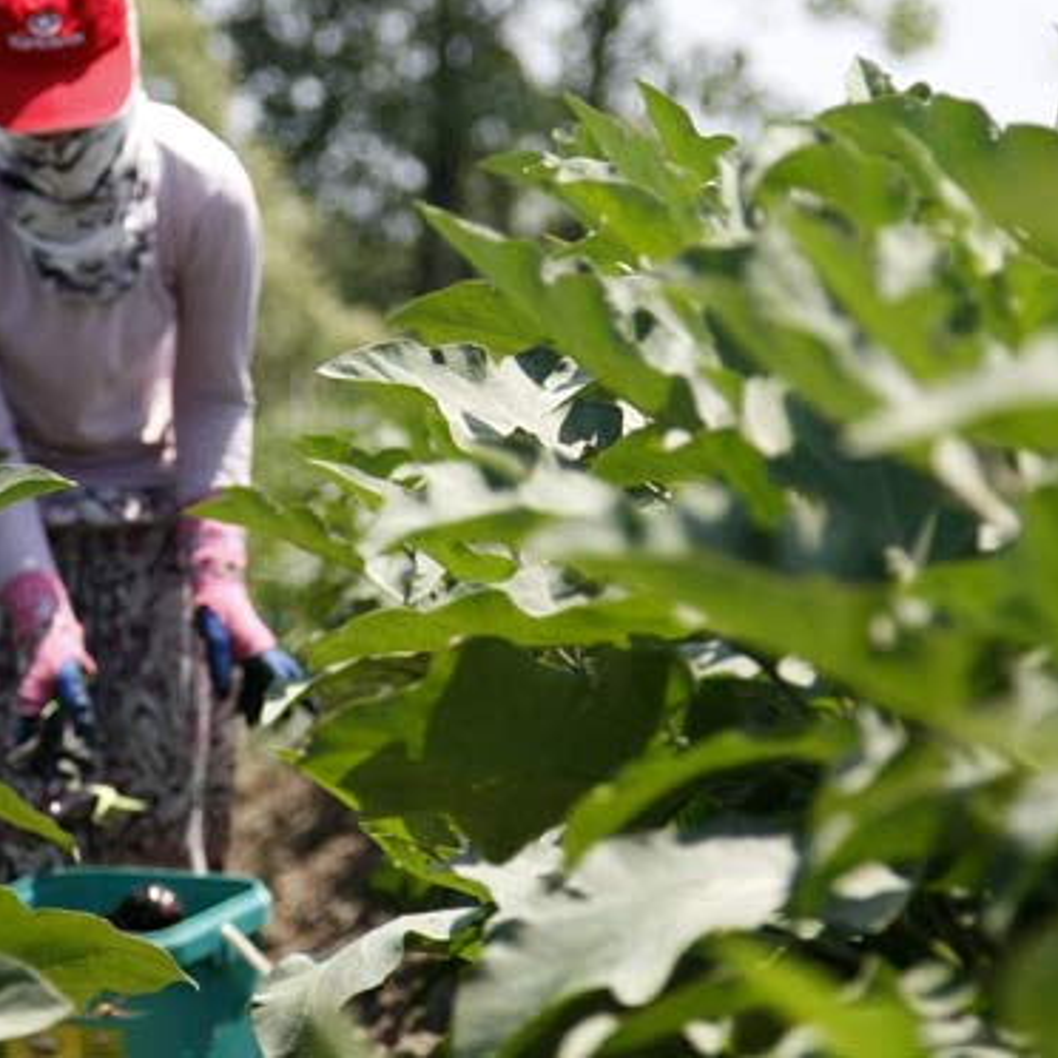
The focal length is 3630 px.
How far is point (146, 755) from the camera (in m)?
4.571
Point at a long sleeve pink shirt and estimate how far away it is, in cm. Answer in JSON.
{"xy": [89, 348], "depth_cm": 447.0}
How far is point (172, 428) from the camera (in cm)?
459.8
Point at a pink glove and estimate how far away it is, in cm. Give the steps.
Position in the image: (44, 638)
Edges: (29, 570), (66, 701)
Span in pixels = sqrt((66 - 29)**2 + (701 - 570)**2) = 136 px
Physical span ~ 15.9 cm
Depth = focal length * physical span / span in pixels = 3630 * 15.9 / 136 = 424.4 cm
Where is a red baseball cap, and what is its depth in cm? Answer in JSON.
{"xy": [49, 29], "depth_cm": 435.9}
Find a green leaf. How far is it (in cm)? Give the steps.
Position in the image: (501, 621)
Edges: (305, 649), (669, 610)
Span in pixels = sqrt((669 - 305)**2 + (649 - 610)**2) = 366 px
Physical span ~ 26.9 cm
Depth = focal length * physical span / span in pixels = 3630 * 26.9 / 366 = 266.8 cm
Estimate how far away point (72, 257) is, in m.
4.422
